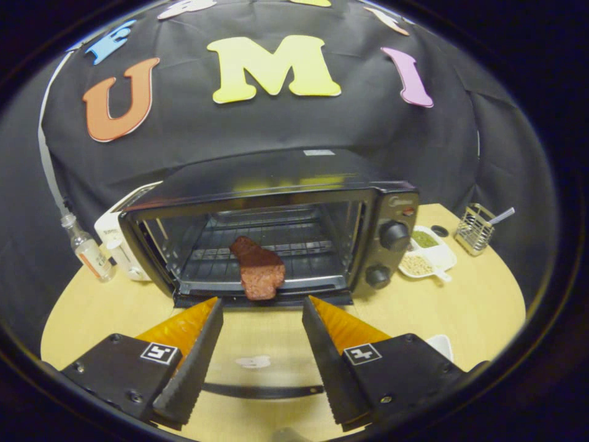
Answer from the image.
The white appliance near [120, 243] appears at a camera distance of 23.3 cm.
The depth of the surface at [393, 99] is 44.7 cm.
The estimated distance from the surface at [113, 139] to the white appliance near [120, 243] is 44.1 cm.
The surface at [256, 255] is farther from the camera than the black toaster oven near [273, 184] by 7.9 cm.
